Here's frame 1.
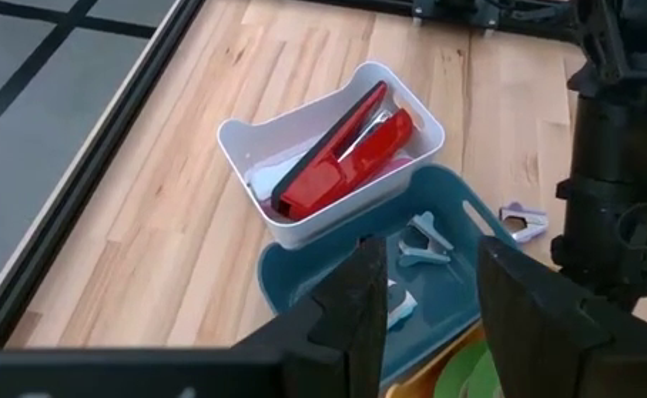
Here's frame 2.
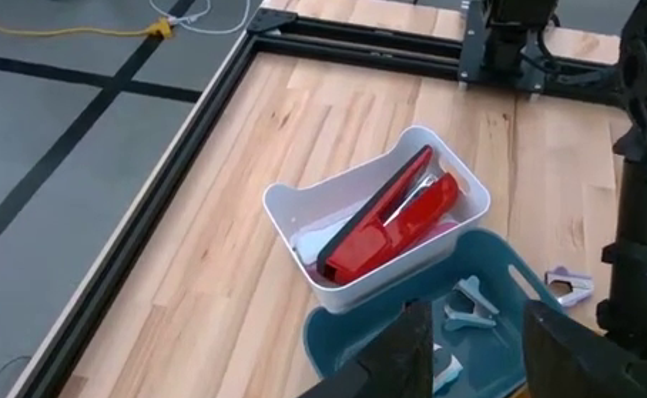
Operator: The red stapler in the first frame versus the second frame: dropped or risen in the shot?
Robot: risen
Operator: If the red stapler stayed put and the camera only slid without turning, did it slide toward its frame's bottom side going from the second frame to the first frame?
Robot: yes
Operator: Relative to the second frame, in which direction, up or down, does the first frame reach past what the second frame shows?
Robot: down
